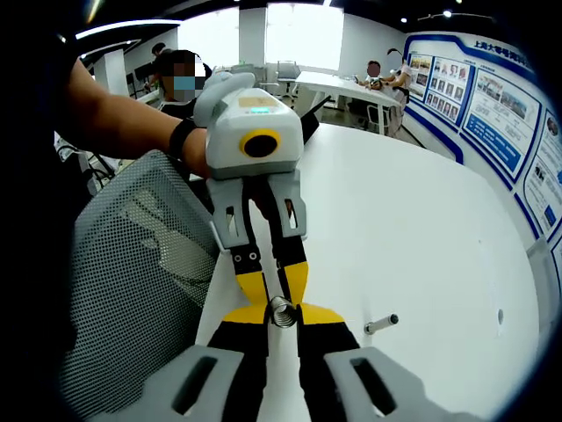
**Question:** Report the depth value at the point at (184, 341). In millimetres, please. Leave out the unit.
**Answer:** 182

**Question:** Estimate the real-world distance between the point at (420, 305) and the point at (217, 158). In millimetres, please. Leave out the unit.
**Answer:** 309

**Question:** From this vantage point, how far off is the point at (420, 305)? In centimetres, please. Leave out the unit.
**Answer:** 19.5

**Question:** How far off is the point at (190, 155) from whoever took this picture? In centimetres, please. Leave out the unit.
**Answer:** 17.9

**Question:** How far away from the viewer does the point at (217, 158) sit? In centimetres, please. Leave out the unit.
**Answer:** 11.9

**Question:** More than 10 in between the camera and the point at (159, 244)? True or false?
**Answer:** False

